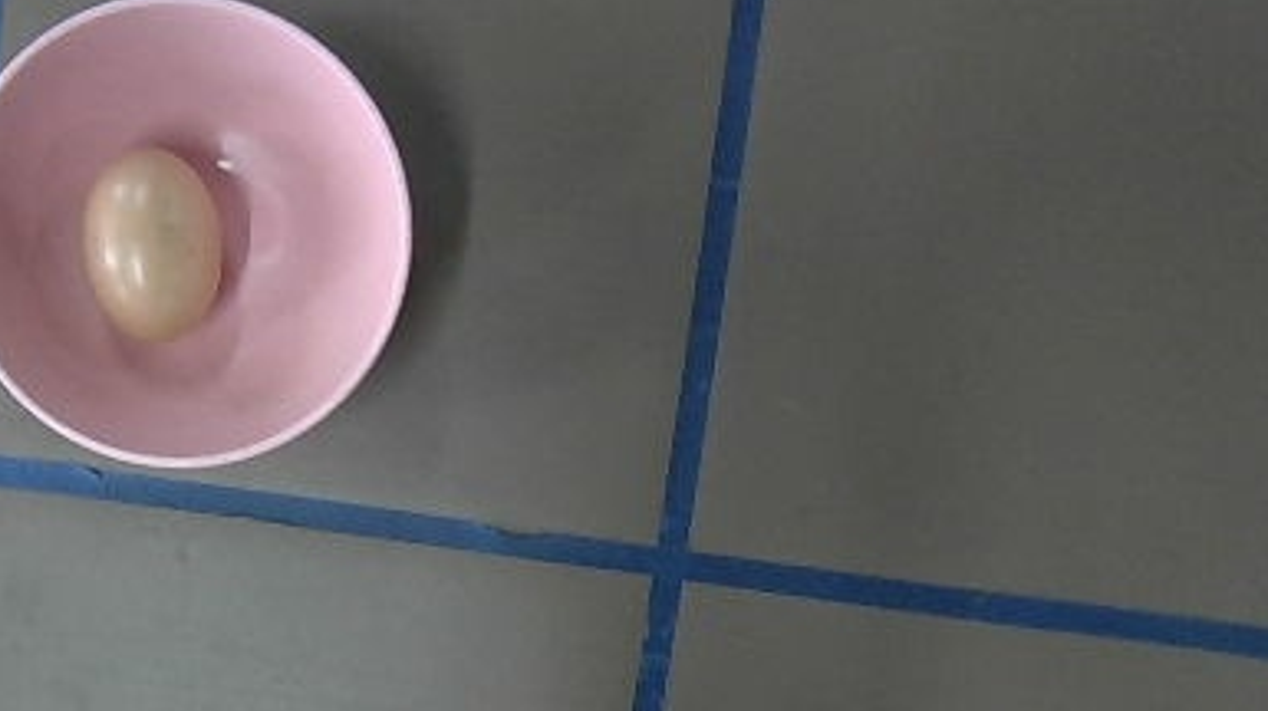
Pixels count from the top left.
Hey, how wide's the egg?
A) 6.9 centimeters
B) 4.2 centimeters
B) 4.2 centimeters

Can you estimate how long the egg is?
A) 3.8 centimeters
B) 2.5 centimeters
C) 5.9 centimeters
C) 5.9 centimeters

